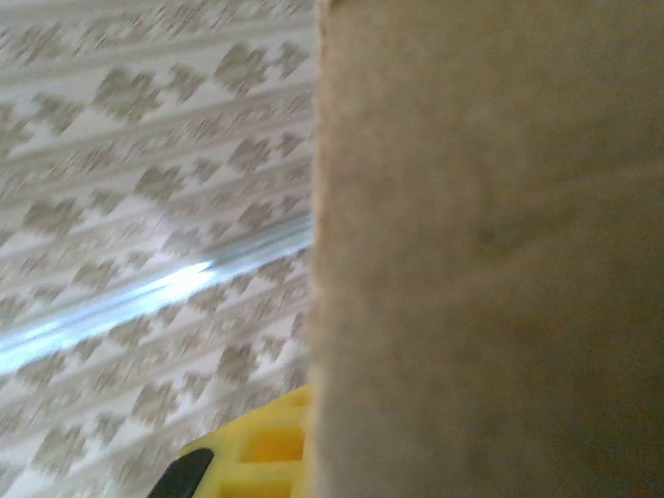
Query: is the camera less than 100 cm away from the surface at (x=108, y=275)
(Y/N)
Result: Y.
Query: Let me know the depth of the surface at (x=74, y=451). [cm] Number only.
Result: 57.6
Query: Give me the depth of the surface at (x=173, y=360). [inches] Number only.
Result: 26.1
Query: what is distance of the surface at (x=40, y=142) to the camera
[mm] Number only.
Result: 432
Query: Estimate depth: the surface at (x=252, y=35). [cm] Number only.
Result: 46.3
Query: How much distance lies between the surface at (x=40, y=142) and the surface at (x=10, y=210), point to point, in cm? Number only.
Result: 10.4
